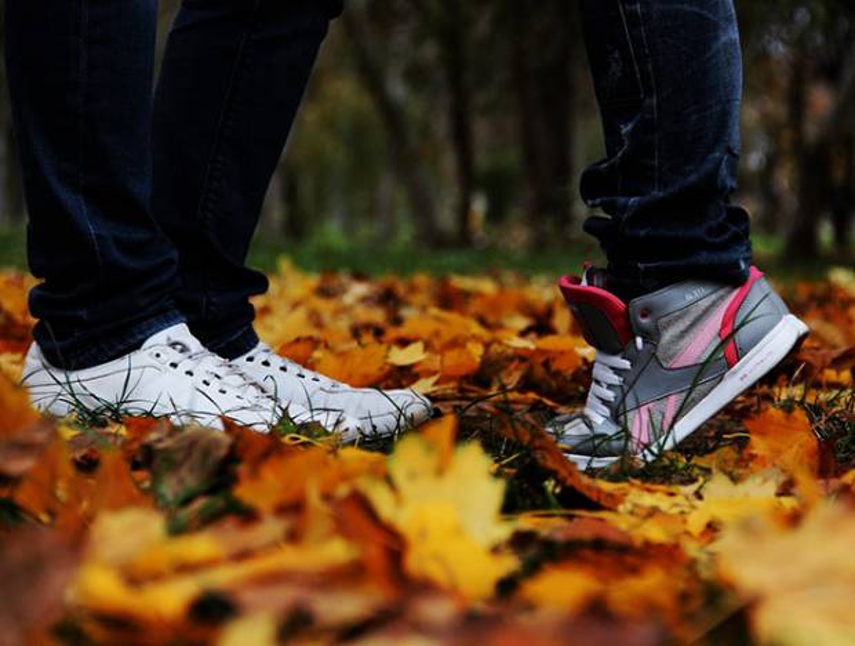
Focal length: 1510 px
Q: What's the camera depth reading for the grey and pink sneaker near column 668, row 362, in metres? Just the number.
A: 1.31
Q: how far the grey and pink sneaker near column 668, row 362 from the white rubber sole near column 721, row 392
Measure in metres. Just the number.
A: 0.05
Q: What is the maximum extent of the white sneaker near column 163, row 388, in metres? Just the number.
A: 0.29
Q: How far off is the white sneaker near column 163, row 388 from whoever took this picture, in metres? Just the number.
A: 1.33
